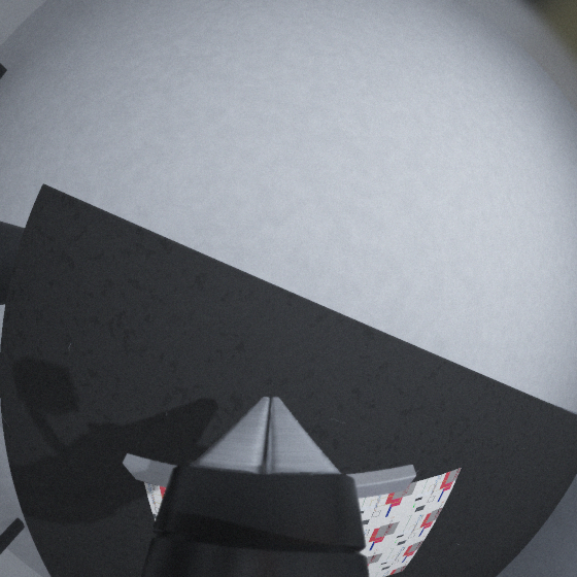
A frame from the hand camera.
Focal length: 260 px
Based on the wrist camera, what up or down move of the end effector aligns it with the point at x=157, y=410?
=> 1.4 inches down
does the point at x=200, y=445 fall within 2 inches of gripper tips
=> no
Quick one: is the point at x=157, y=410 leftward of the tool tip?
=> yes
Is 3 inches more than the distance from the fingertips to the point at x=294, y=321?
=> yes
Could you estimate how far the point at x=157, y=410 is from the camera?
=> 5.8 inches
